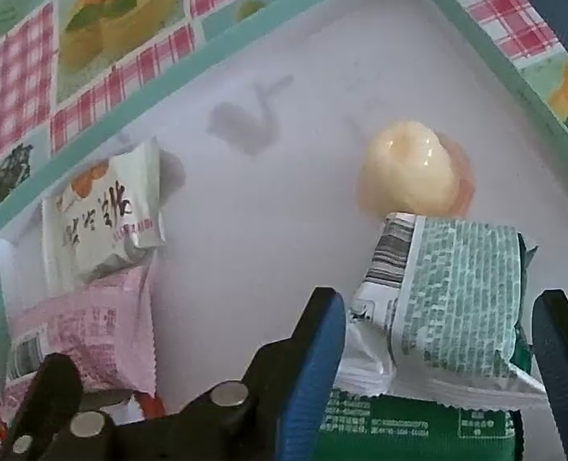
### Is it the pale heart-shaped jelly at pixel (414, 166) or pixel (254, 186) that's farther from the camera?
Looks like pixel (254, 186).

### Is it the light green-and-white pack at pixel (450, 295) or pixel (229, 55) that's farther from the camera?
Looks like pixel (229, 55).

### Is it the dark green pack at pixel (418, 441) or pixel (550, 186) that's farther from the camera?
Looks like pixel (550, 186).

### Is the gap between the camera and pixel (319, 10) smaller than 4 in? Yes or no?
No.

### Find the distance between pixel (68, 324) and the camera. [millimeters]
I'd say 198 mm.

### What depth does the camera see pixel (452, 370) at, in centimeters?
The depth is 12.9 cm.

